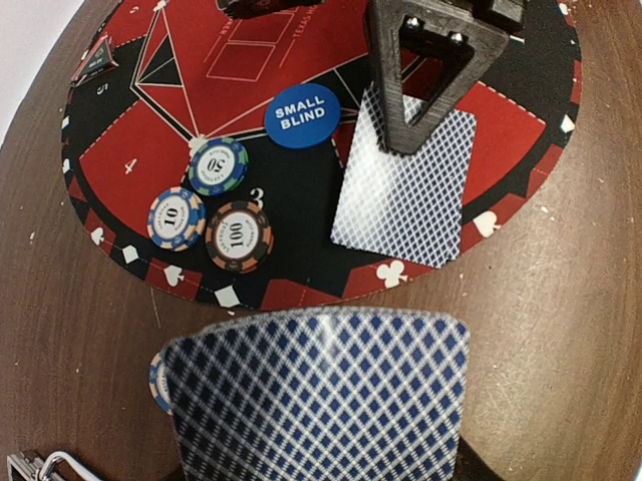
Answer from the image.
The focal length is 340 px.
If you measured straight from pixel 277,45 to pixel 291,16 with a ruler, what would you get in millimetres? 33
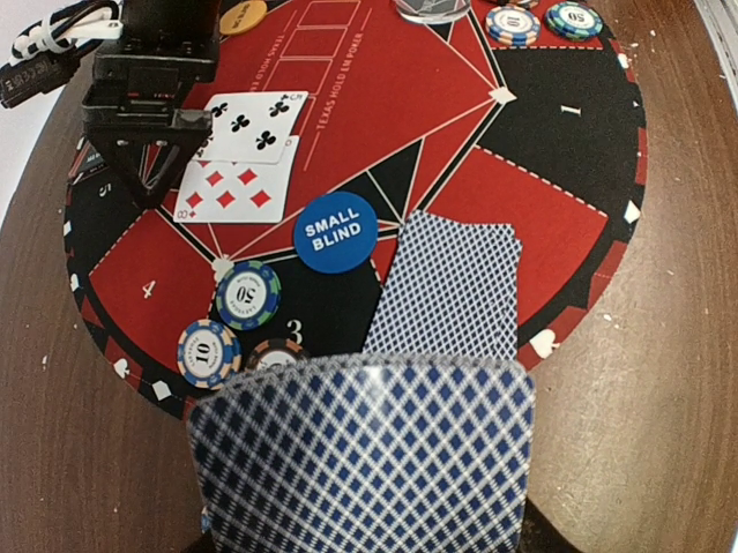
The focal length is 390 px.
If you measured straight from pixel 251,244 to pixel 76,442 with a ruler, what would you get in millimetres? 214
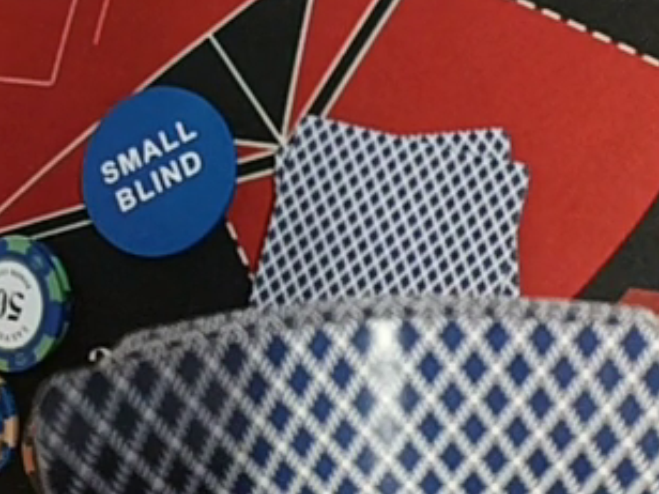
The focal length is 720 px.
If you measured straight from pixel 3,142 to pixel 615,114 with a ruler, what would you get in millimetres? 185
